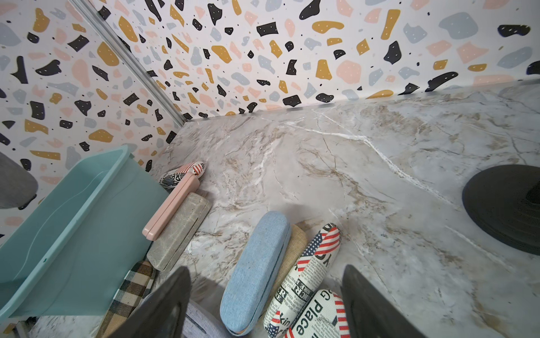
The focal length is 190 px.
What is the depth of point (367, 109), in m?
0.445
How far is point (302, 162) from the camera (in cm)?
43.1
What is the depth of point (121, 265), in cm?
38.8
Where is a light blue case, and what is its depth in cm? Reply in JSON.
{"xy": [246, 293], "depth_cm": 25.0}
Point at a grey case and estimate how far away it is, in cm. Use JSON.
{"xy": [167, 248], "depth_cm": 39.3}
